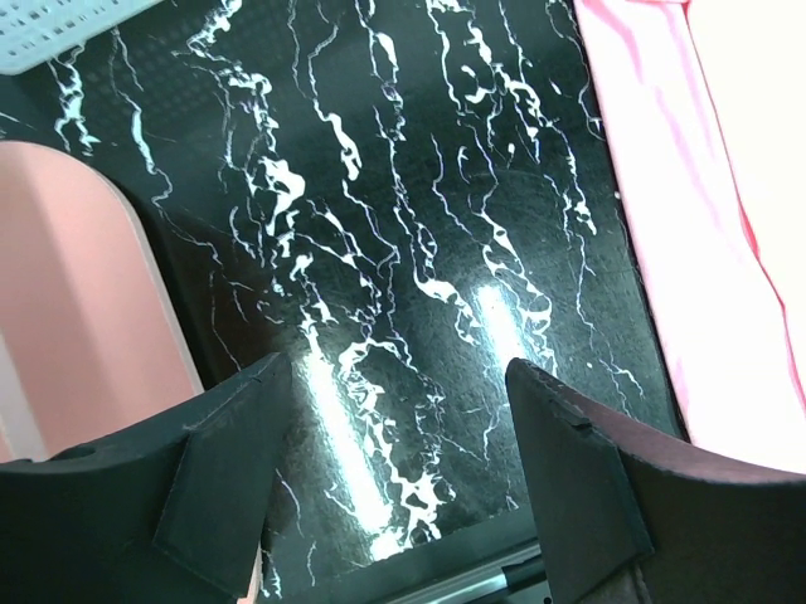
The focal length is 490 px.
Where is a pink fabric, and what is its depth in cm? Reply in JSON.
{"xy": [714, 305], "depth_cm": 37.1}
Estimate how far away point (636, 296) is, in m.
0.376
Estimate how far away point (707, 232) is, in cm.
37.1
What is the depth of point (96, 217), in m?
0.331
